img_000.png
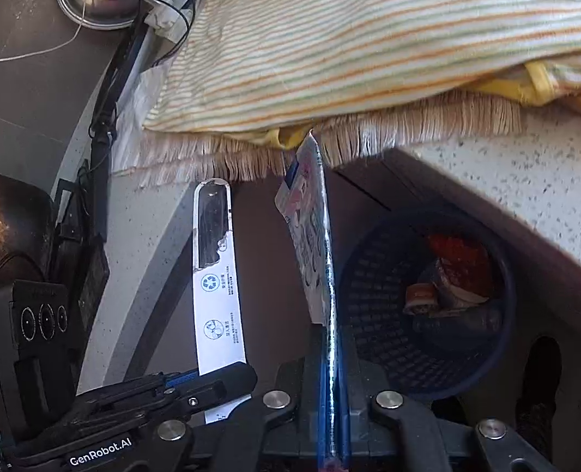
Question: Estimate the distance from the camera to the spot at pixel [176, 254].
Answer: about 324 millimetres

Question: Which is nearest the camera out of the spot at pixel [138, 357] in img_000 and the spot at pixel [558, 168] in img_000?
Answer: the spot at pixel [558, 168] in img_000

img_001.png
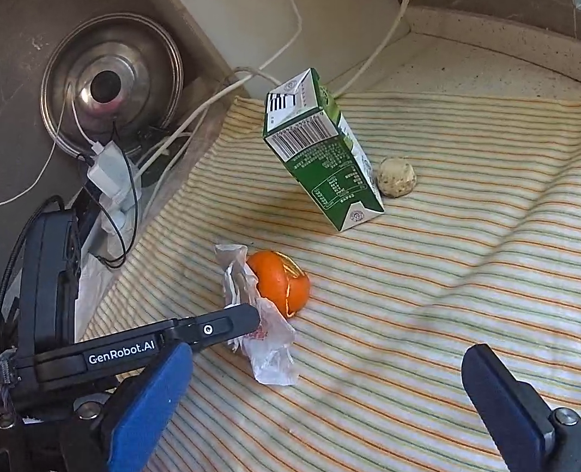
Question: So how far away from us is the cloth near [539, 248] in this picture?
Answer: about 161 millimetres

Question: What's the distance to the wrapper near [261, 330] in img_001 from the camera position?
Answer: about 206 millimetres

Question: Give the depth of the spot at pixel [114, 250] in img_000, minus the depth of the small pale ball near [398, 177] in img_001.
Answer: 140 millimetres

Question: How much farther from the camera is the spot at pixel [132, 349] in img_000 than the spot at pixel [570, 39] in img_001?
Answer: 138 millimetres

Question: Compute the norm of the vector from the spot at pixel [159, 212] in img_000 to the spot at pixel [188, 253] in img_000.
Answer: about 53 millimetres

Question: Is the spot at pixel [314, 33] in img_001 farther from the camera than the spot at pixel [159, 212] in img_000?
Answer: yes

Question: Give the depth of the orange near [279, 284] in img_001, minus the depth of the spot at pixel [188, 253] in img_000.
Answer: -124 millimetres

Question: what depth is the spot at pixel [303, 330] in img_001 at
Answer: about 223 millimetres

